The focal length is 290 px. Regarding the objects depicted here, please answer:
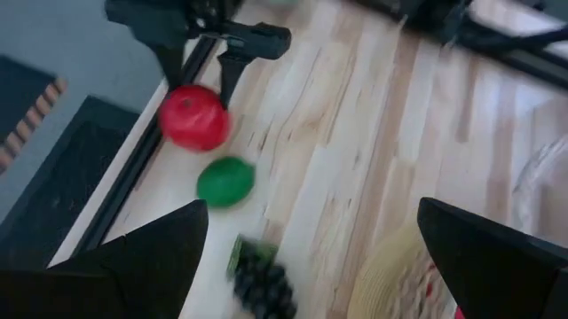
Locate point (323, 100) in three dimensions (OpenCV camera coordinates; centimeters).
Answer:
(6.5, -10.9, 50.6)

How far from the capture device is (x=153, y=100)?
17.78 inches

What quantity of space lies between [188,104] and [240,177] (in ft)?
0.382

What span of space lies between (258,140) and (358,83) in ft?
0.714

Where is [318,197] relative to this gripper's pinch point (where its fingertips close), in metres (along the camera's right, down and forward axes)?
(0.039, 0.035, 0.340)

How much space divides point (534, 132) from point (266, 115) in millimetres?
525

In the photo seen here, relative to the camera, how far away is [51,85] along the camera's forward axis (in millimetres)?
1302

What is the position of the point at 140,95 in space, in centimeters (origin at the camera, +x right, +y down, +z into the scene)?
(-69.9, -32.2, 136.9)

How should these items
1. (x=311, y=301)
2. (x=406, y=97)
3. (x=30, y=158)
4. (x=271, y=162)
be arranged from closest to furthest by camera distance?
(x=311, y=301) → (x=271, y=162) → (x=406, y=97) → (x=30, y=158)

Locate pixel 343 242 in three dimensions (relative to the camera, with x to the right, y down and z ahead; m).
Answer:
(0.085, 0.121, 0.434)

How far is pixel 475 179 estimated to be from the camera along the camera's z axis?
503 millimetres

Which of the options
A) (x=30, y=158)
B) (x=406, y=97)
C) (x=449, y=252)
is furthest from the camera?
(x=30, y=158)

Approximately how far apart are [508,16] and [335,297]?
72.5 centimetres

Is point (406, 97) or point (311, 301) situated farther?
point (406, 97)

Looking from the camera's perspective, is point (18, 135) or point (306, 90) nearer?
point (306, 90)

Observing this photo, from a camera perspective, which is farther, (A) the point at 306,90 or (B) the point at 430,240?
(A) the point at 306,90

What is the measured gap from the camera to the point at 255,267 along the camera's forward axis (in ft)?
1.204

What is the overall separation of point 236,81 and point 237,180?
0.450 ft

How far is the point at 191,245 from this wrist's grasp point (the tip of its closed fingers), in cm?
4.5

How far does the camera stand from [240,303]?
38.6 cm

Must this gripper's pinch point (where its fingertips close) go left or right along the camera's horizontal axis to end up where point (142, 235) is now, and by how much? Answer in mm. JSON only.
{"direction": "left", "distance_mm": 48}

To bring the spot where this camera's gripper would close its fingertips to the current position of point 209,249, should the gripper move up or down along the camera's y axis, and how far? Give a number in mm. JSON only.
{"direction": "down", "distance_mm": 103}

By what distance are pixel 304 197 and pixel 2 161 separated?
1397 mm

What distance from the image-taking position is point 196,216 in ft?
0.312

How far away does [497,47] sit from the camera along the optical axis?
57.3 cm

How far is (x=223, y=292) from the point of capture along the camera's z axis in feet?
1.270

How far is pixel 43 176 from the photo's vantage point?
0.649 m
